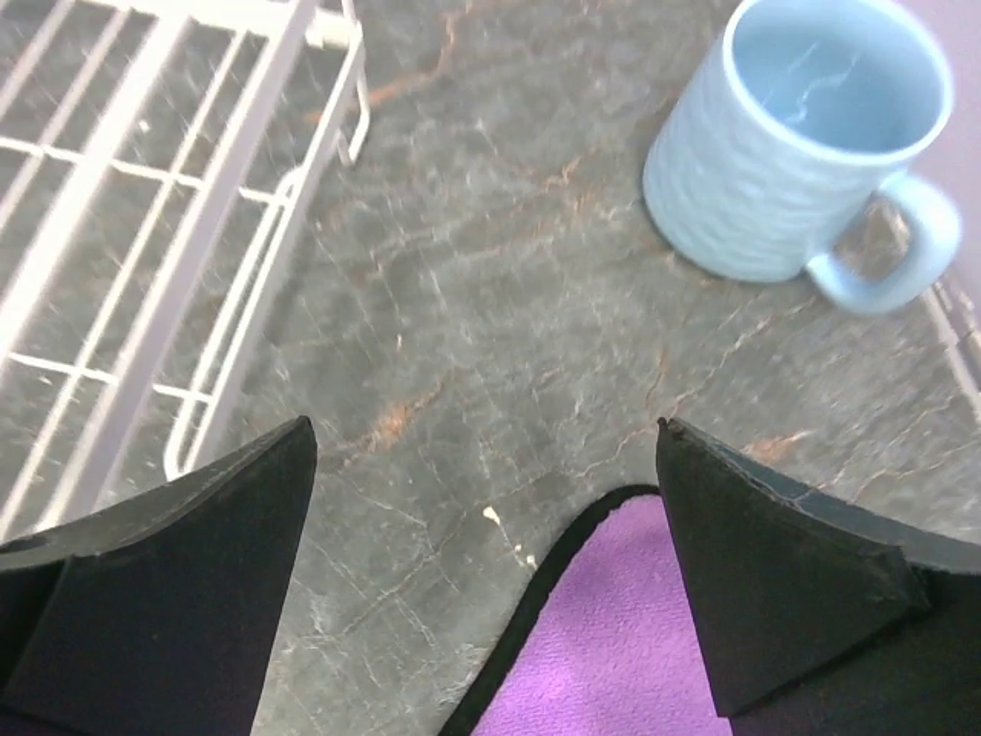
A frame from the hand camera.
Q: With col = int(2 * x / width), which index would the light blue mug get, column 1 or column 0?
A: column 1
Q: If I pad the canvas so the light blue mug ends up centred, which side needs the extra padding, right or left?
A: right
